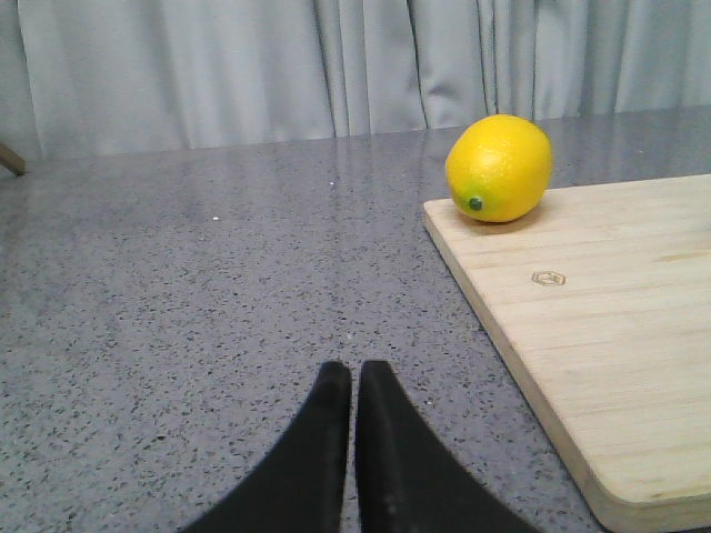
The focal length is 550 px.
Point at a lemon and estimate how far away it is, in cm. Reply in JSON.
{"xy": [500, 161], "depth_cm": 33.2}
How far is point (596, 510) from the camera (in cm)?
17.7
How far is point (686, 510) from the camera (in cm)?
16.6
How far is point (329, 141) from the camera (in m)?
0.699
